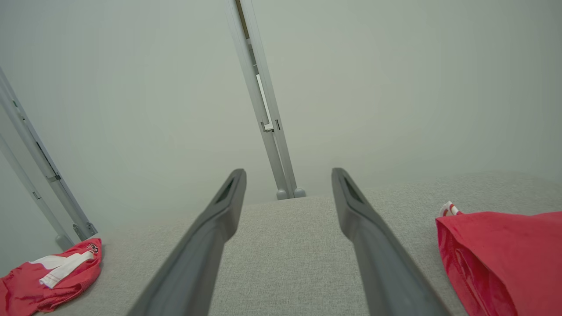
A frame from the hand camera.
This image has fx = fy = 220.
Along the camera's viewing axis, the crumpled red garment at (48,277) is 348 millimeters out.
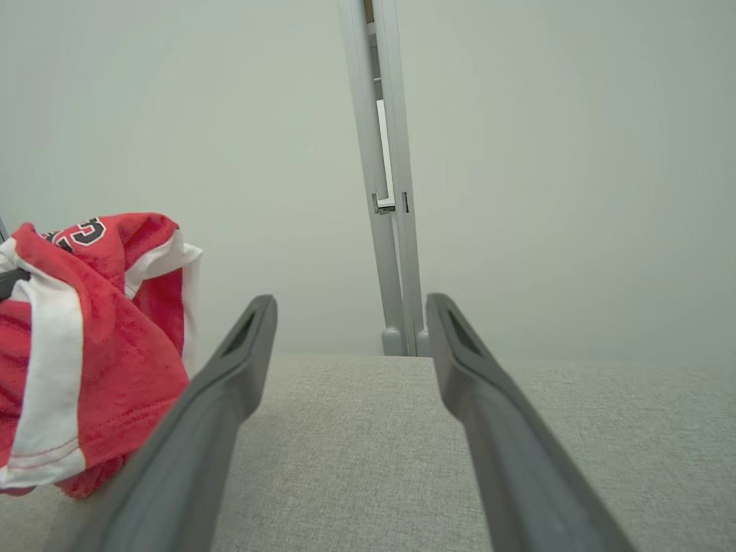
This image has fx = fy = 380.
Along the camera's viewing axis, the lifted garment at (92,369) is 173 millimeters out.
